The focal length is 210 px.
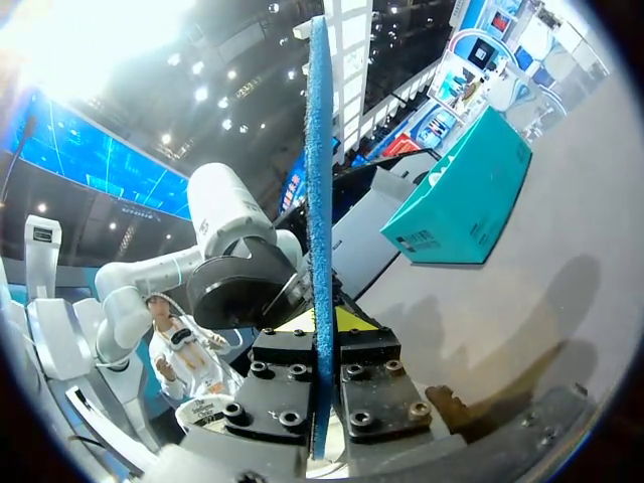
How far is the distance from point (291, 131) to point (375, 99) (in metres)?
3.332

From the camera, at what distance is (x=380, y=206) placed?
2567mm

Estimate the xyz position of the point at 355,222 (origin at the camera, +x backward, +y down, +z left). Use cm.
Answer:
(-255.4, -11.3, -34.9)

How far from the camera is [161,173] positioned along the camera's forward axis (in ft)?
13.192

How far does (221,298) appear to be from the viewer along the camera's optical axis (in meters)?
0.137

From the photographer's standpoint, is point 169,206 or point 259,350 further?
point 169,206

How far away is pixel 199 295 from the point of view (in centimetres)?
12.7

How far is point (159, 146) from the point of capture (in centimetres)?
368.2

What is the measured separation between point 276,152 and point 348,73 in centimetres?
350.8

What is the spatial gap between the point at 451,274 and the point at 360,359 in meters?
0.336

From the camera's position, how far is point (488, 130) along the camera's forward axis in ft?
0.910

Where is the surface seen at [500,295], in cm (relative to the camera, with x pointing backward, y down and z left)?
(-17.5, 7.2, -19.8)

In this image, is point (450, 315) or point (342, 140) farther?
point (342, 140)

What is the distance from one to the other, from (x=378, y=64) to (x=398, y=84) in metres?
1.138

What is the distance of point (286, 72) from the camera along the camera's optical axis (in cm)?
446.9

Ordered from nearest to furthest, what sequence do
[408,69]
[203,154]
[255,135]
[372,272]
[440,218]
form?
[440,218] → [372,272] → [203,154] → [255,135] → [408,69]

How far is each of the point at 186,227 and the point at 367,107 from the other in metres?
7.290

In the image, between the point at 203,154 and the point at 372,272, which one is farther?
the point at 203,154

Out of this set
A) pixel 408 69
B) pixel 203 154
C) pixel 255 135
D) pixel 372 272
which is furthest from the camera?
pixel 408 69

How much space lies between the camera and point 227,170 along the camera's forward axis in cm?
30.6

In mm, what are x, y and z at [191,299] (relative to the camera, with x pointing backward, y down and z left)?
(-133, 51, 102)

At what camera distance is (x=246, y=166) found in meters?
5.917

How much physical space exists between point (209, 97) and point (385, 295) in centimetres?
551.5
